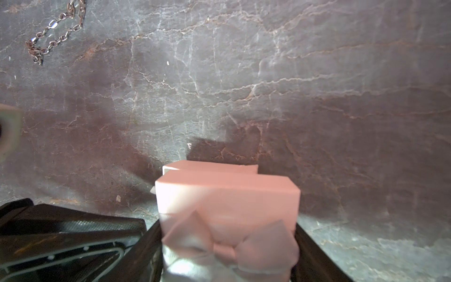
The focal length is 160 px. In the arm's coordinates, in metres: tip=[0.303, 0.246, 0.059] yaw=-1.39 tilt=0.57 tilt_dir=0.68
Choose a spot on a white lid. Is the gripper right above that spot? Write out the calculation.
White lid: at (227, 194)
Going straight down, the gripper lands at: (223, 228)
Offset right in the picture: about 0.006 m
Offset up in the picture: about 0.024 m
Picture right, in the arm's axes = (cos(yaw), sin(yaw)) = (cos(-1.39), sin(-1.39)) = (0.180, -0.984)
Picture up, in the arm's axes = (-sin(yaw), cos(yaw)) = (0.984, 0.180)
Move = offset right * picture right + offset up * picture up = 0.006 * (0.180, -0.984) + 0.024 * (0.984, 0.180) = (0.025, -0.002) m
Target = tip + move = (0.303, 0.246) + (0.025, -0.002) = (0.328, 0.244) m
Length of the move = sqrt(0.025^2 + (-0.002)^2) = 0.025 m
Lined up (within 0.02 m)? 0.025 >= 0.02, so no
